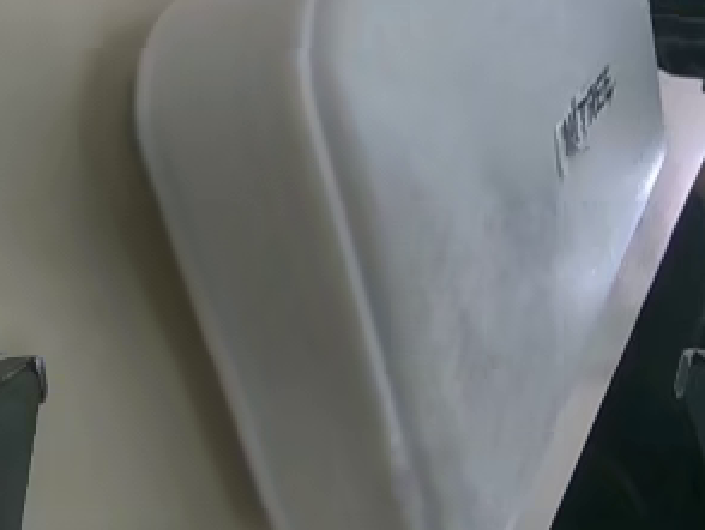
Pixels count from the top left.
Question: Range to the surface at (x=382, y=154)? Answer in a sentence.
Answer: Relative to the camera, the surface at (x=382, y=154) sits at a depth of 100 millimetres.

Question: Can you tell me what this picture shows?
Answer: It shows a close, tilted view of a whitish, box-like object with smooth edges and dark lettering, against a cream surface, with dark gripper tips at the sides.

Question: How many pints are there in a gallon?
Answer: eight pints

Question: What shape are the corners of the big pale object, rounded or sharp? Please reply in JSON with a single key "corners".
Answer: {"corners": "rounded"}

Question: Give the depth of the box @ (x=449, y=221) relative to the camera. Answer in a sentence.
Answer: From the viewpoint of this photo, the box @ (x=449, y=221) is 114 millimetres away.

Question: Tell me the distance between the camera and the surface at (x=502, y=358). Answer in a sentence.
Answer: The surface at (x=502, y=358) has a depth from the camera of 129 millimetres.

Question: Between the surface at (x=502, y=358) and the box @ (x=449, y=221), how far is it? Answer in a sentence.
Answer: The 3D distance between the box @ (x=449, y=221) and the surface at (x=502, y=358) comes to 25 millimetres.

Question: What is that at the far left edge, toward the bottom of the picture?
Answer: a dark gripper finger

